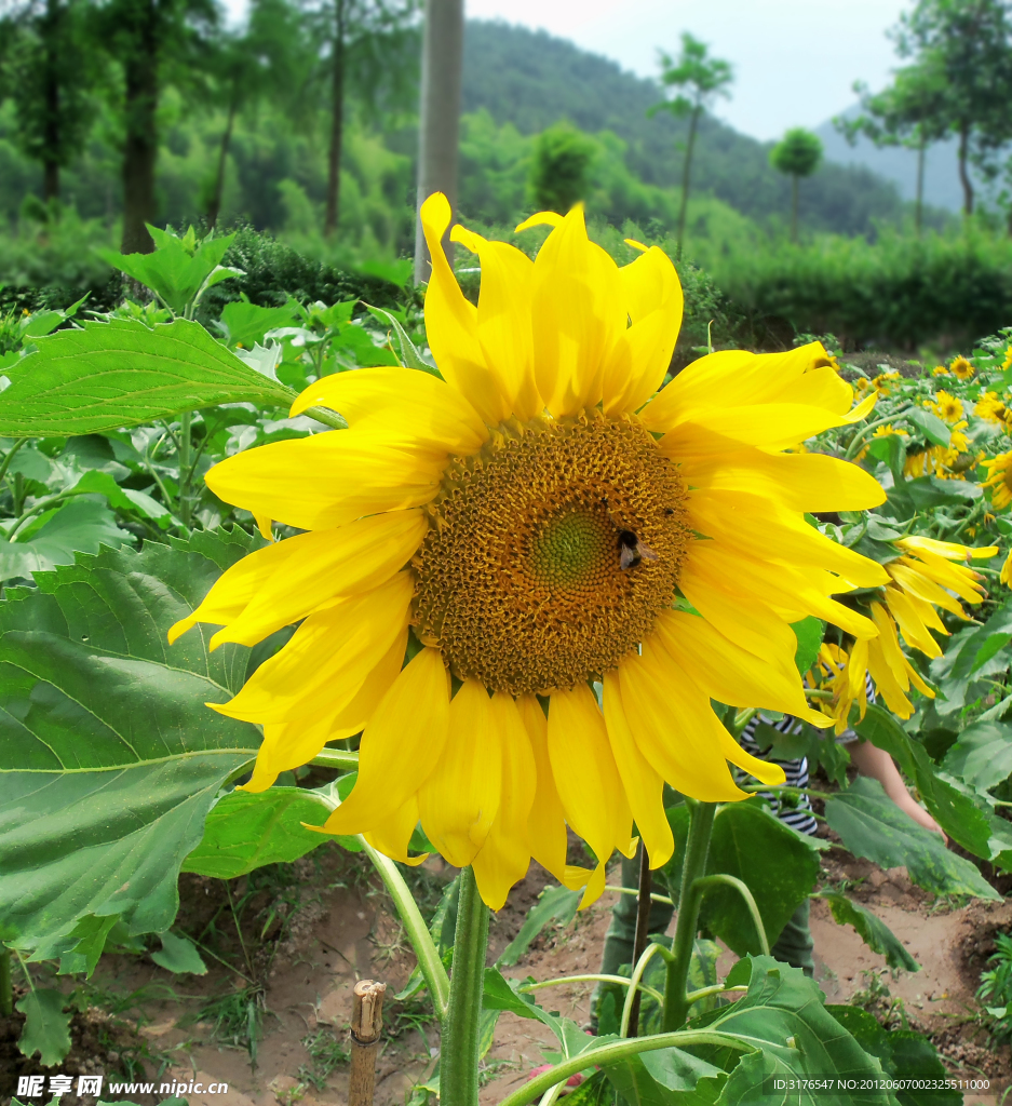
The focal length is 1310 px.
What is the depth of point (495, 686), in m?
0.46
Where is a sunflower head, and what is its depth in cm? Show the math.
Position in the image: (542, 565)
Edge pixels: (266, 786), (813, 344)
Span in the image = sqrt((813 - 266)**2 + (786 - 344)**2) = 703 px
Physical span ~ 24.2 cm
Distance from the camera = focal length * physical span / span in the image = 1310 * 24.2 / 703 = 45.1 cm
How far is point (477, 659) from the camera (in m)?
0.46
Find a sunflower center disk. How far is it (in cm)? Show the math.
Position in the image: (550, 552)
Edge pixels: (448, 662), (653, 444)
Span in the image = sqrt((653 - 448)**2 + (662 - 444)**2) = 299 px
Physical span ~ 10.6 cm
Distance from the camera = focal length * physical span / span in the image = 1310 * 10.6 / 299 = 46.4 cm
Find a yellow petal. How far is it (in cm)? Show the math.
Position in the image: (326, 477)
Edge pixels: (207, 482), (442, 473)
Span in the image = sqrt((442 - 207)**2 + (482 - 473)**2) = 235 px
Physical span ~ 7.4 cm
Distance from the camera = focal length * physical span / span in the image = 1310 * 7.4 / 235 = 41.3 cm
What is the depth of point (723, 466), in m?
0.46
